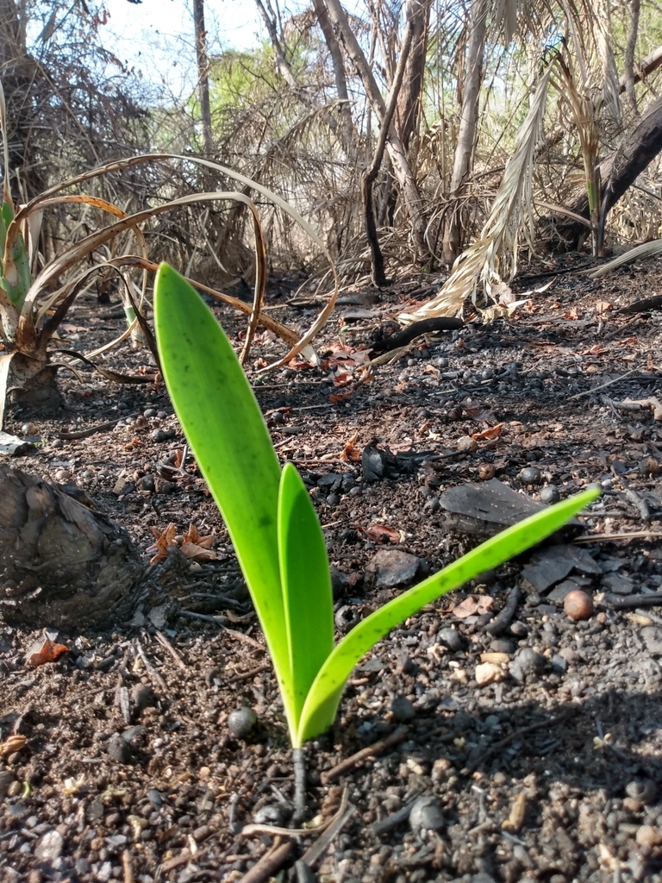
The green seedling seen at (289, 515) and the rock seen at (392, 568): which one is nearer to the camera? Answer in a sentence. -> The closer one is the green seedling.
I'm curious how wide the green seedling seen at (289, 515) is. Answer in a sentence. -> It measures about 11.9 centimeters.
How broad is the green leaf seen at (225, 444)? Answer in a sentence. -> It measures about 2.1 centimeters.
